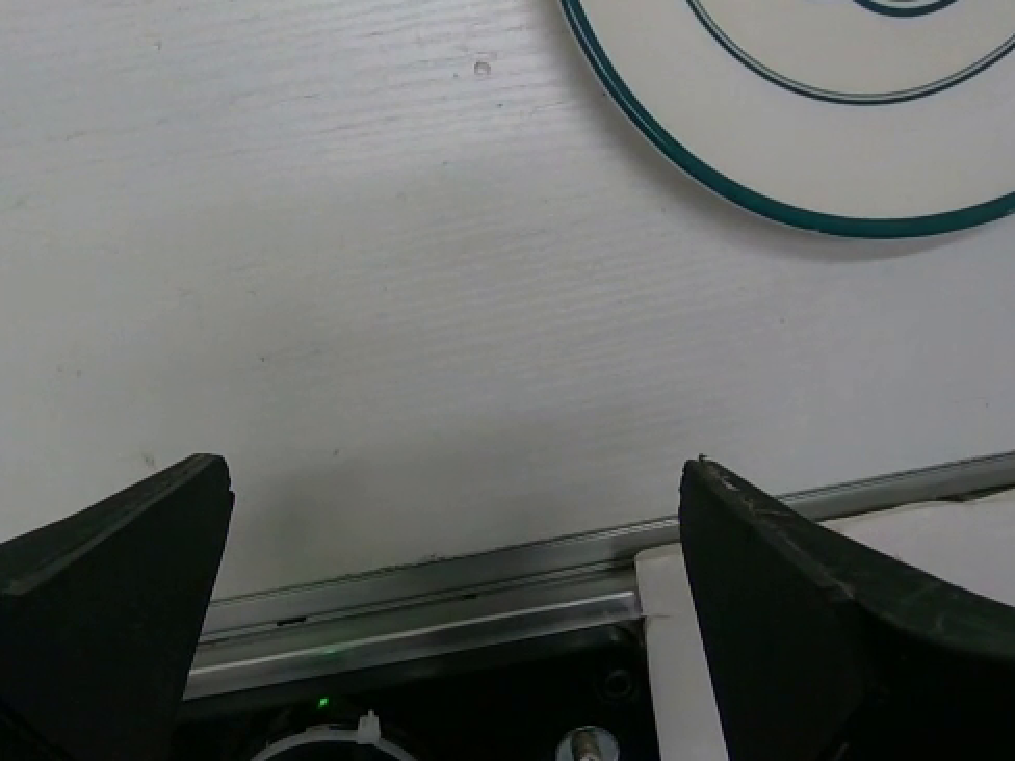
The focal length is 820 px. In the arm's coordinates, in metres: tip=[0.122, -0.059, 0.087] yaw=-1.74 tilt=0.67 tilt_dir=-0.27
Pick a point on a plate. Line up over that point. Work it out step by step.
Plate: at (872, 57)
Spot straight below the gripper: (441, 382)
Error right in the picture ~ 0.113 m
Error up in the picture ~ 0.085 m
Picture right, in the arm's axes = (cos(yaw), sin(yaw)) = (cos(-1.74), sin(-1.74)) = (-0.168, -0.986)
Picture up, in the arm's axes = (-sin(yaw), cos(yaw)) = (0.986, -0.168)
Move = error right * picture right + error up * picture up = 0.113 * (-0.168, -0.986) + 0.085 * (0.986, -0.168) = (0.065, -0.126) m
New position = tip + move = (0.122, -0.059) + (0.065, -0.126) = (0.187, -0.185) m
Distance to move = sqrt(0.065**2 + (-0.126)**2) = 0.142 m
Already lined up (within 0.02 m)? 0.142 >= 0.02, so no
